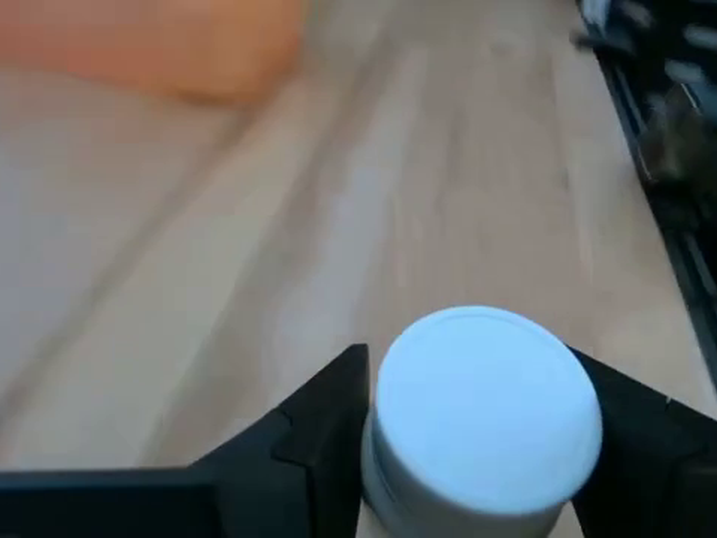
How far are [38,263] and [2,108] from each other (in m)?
0.12

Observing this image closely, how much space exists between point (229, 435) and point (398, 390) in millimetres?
93

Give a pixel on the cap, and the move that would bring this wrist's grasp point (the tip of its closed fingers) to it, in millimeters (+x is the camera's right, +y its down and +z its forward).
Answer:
[390,477], offset (-16, 10, -38)

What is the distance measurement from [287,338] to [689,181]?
0.680 ft

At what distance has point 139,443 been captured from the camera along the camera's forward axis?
144mm

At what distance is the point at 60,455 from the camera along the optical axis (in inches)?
5.52

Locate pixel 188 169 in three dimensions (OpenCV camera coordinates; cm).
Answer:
(-7.8, -4.6, 23.2)

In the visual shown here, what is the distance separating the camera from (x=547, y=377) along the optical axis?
0.242 ft

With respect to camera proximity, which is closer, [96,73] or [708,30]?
[96,73]

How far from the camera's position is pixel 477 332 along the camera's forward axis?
7.8 cm

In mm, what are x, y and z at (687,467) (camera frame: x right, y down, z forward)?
(39, 24, 53)

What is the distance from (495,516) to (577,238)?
0.19 metres

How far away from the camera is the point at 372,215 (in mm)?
220

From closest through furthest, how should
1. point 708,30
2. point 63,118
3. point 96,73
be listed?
point 63,118
point 96,73
point 708,30

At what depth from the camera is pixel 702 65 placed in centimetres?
55.2

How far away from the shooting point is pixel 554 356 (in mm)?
76

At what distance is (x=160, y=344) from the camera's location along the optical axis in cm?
16.7

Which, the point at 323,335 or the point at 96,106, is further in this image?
the point at 96,106
